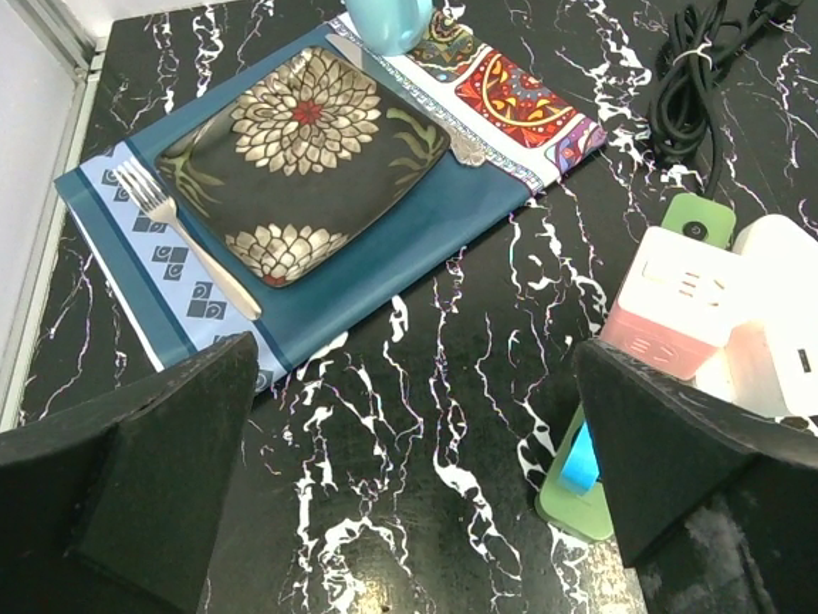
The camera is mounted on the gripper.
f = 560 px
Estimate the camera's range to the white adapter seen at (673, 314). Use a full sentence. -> The white adapter seen at (673, 314) sits 29.6 centimeters from the camera.
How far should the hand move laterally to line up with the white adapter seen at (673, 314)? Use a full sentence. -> To line the gripper up with the white adapter seen at (673, 314), it needs to move 13.5 centimeters to the right.
